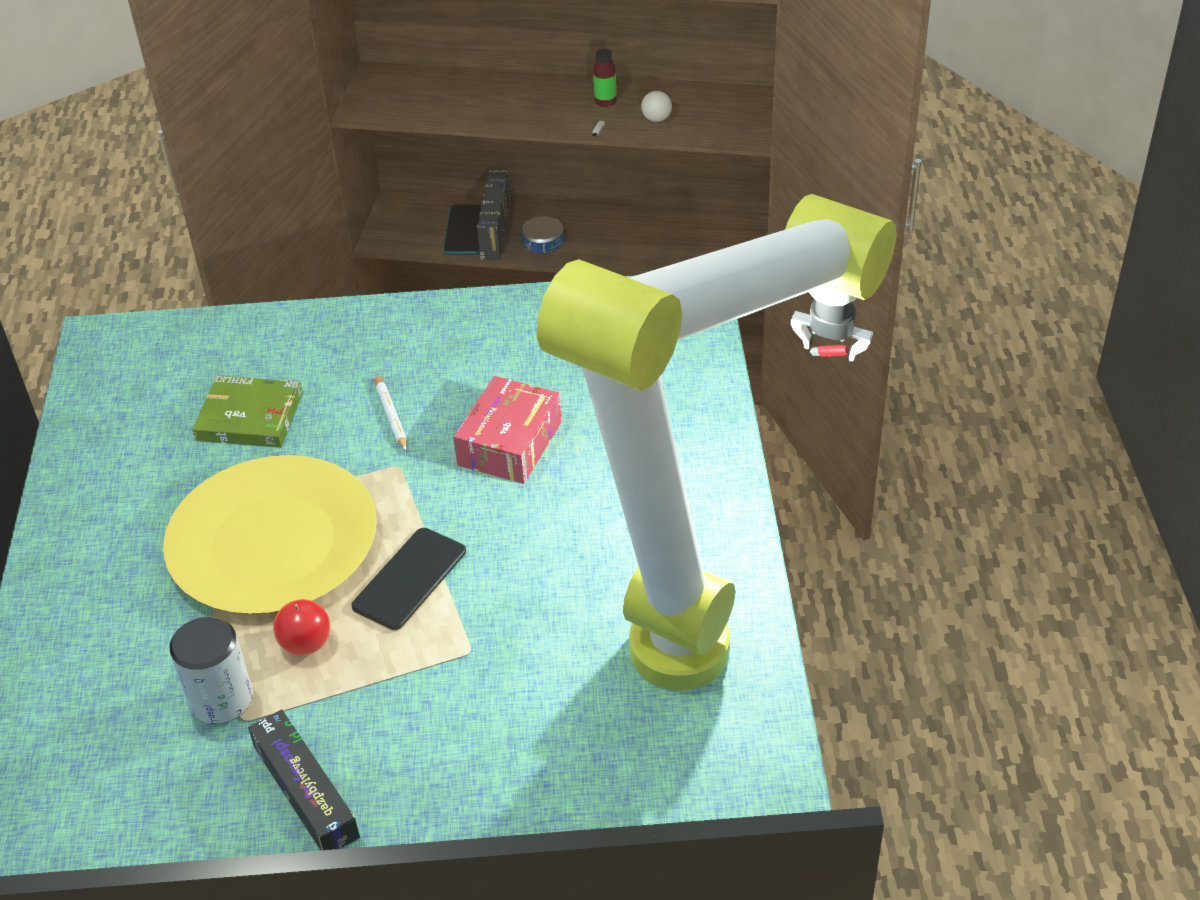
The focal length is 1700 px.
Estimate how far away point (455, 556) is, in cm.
209.0
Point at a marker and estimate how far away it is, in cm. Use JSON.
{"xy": [390, 411], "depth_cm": 227.4}
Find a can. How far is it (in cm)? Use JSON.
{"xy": [211, 670], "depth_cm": 186.4}
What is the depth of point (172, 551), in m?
2.098
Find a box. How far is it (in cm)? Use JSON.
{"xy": [508, 429], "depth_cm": 218.3}
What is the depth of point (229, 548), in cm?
211.9
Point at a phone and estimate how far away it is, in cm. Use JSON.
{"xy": [408, 578], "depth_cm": 206.8}
